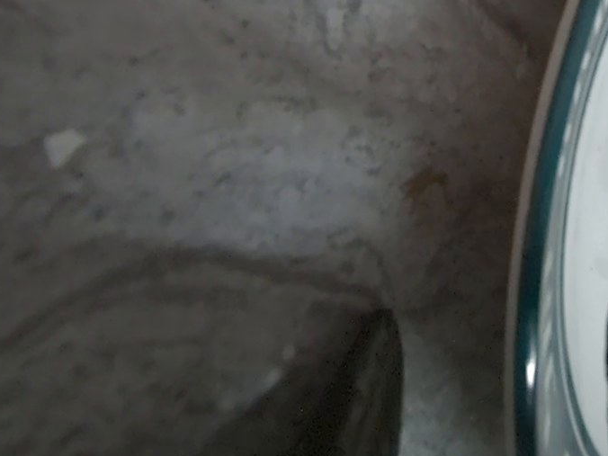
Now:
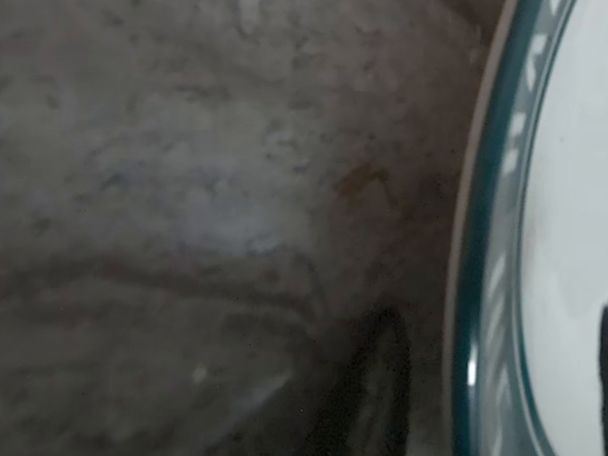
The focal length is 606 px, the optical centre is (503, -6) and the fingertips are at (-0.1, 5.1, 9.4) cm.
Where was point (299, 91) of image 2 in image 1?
[373, 101]
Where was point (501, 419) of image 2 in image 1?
[549, 403]
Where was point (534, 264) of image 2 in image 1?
[574, 262]
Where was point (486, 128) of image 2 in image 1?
[544, 138]
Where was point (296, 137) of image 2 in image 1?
[370, 143]
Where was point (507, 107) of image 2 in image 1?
[562, 119]
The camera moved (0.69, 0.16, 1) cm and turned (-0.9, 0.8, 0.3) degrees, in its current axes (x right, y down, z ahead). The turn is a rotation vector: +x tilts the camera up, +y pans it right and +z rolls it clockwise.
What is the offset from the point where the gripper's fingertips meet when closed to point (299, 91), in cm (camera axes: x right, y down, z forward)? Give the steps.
Match in image 1: (373, 101)
Lens distortion: small
Corrected for the turn = (373, 101) rotated by (0.9, -0.8, -0.3) degrees = (365, 92)
Disparity in x = 365 - 299 = 66 px
Pixels from centre = 365 - 503 = -138 px
Depth = (focal length * move right - pixels from centre * move ahead) / disparity = (606 * 0.69 - (-138) * 1) / 66 = (418.14 - (-138)) / 66 = 556.14 / 66 = 8.4 cm
Right of the camera = (x - centre x) * depth / focal length = (299 - 503) * 8.4 / 606 = -2.8 cm
Down from the camera = (y - centre y) * depth / focal length = (91 - (-6)) * 8.4 / 606 = 1.3 cm
Offset = (right, down, depth) - fingertips = (-2.8, 1.3, 8.4) - (-0.1, 5.1, 9.4) = (-2.7, -3.8, -1.0) cm
Between the fingers? no
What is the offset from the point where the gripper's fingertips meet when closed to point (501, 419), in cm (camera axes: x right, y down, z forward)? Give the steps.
Match in image 1: (549, 403)
Lens distortion: small
Corrected for the turn = (549, 403) rotated by (0.9, -0.8, -0.3) degrees = (542, 389)
Disparity in x = 542 - 501 = 41 px
Pixels from centre = 542 - 503 = 39 px
Depth = (focal length * move right - pixels from centre * move ahead) / disparity = (606 * 0.69 - 39 * 1) / 41 = (418.14 - 39) / 41 = 379.14 / 41 = 9.2 cm
Right of the camera ≈ 0.0 cm
Down from the camera ≈ 6.1 cm
Offset = (right, down, depth) - fingertips = (0.0, 6.1, 9.2) - (-0.1, 5.1, 9.4) = (0.1, 1.0, -0.2) cm
Between the fingers? yes
